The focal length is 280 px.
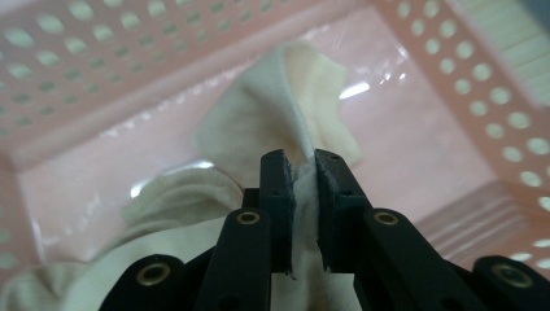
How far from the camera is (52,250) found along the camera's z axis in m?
0.18

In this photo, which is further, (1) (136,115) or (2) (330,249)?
(1) (136,115)

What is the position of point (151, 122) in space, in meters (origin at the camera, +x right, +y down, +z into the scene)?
(-0.084, -0.022, 0.190)

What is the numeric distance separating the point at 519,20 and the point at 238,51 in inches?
7.64

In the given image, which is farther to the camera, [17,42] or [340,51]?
[340,51]

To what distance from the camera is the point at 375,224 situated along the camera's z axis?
68 millimetres

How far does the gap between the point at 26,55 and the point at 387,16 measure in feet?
0.68

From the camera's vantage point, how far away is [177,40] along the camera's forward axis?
0.17 meters

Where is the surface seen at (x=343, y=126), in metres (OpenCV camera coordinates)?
(0.043, -0.019, 0.180)

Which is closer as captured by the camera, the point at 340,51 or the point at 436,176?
the point at 436,176

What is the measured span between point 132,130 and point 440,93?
0.20 meters

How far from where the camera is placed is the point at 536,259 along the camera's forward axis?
0.14 m

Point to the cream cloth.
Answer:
[286,122]

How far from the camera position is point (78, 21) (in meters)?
0.13

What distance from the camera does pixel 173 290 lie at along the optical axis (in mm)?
53

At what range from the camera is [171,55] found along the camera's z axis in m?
0.18

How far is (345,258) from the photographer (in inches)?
3.07

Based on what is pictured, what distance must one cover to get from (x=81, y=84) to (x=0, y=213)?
88mm
